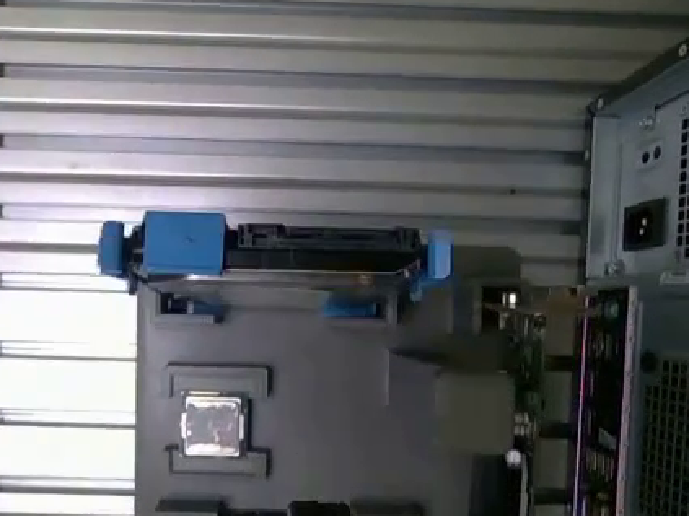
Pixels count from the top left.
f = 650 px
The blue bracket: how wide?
2.7 cm
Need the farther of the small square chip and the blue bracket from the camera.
The small square chip
